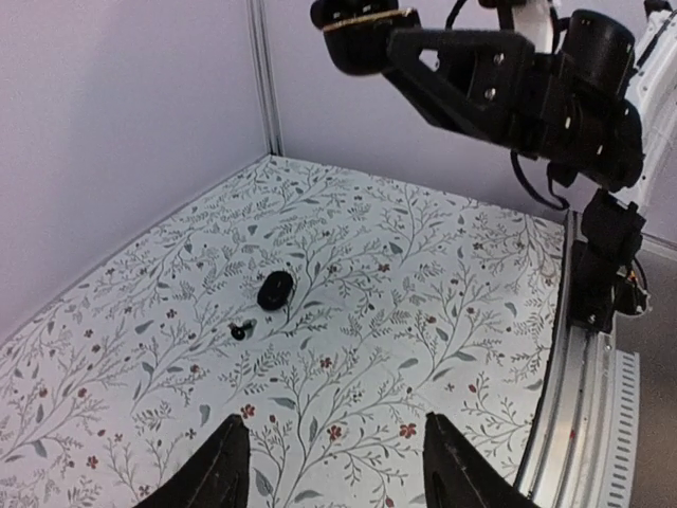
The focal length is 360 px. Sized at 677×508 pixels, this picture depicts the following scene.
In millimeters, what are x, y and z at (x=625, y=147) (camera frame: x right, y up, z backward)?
(239, 83, -223)

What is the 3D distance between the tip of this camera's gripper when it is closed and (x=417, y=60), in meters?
0.164

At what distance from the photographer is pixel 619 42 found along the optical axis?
175 millimetres

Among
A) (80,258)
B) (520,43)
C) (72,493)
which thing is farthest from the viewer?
(80,258)

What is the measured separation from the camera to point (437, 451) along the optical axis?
78mm

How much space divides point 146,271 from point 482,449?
1.803ft

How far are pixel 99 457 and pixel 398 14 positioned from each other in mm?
477

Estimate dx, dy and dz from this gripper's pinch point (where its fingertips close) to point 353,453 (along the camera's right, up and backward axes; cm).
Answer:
(1.7, -14.5, -21.7)

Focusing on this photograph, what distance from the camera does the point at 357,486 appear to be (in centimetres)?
28.4

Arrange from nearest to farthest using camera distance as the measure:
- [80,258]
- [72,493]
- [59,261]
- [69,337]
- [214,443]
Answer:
[214,443] < [72,493] < [69,337] < [59,261] < [80,258]

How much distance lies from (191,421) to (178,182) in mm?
526

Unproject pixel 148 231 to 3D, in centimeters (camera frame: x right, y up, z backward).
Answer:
(-36.9, 3.5, -64.8)

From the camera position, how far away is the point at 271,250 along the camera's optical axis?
57.6cm

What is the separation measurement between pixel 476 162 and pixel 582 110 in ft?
1.586

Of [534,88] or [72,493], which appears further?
[72,493]

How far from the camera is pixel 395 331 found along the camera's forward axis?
1.407ft

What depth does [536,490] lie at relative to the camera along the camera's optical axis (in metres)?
0.252

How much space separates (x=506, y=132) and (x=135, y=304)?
0.527 meters

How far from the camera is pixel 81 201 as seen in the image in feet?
1.744

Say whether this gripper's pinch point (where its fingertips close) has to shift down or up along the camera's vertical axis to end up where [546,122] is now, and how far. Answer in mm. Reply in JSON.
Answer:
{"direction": "up", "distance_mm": 121}

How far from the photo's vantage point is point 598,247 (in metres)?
0.391

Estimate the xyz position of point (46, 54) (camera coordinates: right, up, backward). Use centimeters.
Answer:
(-46.2, 31.0, -38.9)

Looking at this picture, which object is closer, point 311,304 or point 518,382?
point 518,382

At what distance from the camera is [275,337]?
0.435m

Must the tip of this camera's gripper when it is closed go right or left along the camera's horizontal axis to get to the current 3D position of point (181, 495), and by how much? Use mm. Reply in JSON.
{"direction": "left", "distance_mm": 30}

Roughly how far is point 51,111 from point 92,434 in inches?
19.28

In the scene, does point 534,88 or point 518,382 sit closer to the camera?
point 534,88
